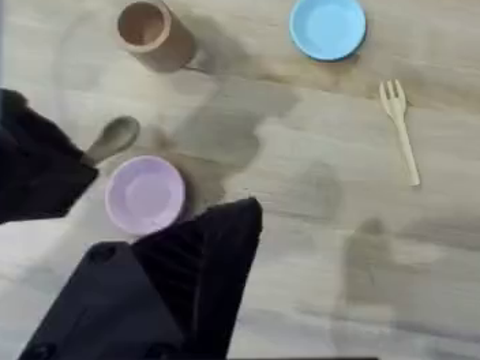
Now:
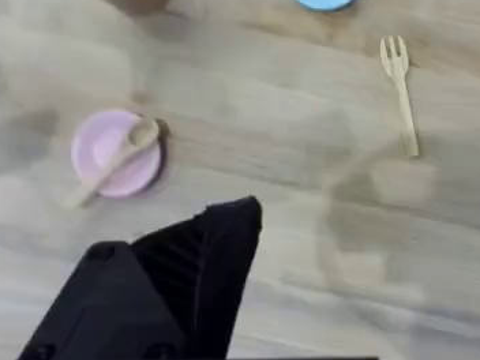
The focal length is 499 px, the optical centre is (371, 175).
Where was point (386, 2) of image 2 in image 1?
[383, 52]
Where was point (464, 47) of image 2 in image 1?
[455, 87]
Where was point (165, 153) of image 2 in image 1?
[190, 193]
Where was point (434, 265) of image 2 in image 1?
[440, 288]
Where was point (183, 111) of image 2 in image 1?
[204, 154]
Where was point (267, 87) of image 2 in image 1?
[280, 130]
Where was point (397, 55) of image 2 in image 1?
[395, 96]
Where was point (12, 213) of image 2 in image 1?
[46, 254]
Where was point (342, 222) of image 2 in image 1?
[352, 251]
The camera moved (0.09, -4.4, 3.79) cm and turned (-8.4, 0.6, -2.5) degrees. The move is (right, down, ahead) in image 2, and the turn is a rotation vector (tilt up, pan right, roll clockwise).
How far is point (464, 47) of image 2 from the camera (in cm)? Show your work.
Match in image 1: (455, 87)
Lens distortion: small
With the camera's turn undone = (455, 87) rotated by (8.4, -0.6, 2.5) degrees = (458, 13)
Disparity in y = 13 - 47 = -34 px
Pixels from centre = 13 - 175 = -162 px
Depth = (focal length * move down - pixels from centre * move ahead) / disparity = (499 * (-4.4) - (-162) * 3.79) / (-34) = (-2195.6 - (-613.98)) / (-34) = -1581.62 / (-34) = 46.5 cm
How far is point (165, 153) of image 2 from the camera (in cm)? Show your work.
Match in image 1: (190, 193)
Lens distortion: small
With the camera's turn undone = (190, 193) rotated by (8.4, -0.6, 2.5) degrees = (184, 111)
Disparity in y = 111 - 153 = -42 px
Pixels from centre = 111 - 175 = -64 px
Depth = (focal length * move down - pixels from centre * move ahead) / disparity = (499 * (-4.4) - (-64) * 3.79) / (-42) = (-2195.6 - (-242.56)) / (-42) = -1953.04 / (-42) = 46.5 cm
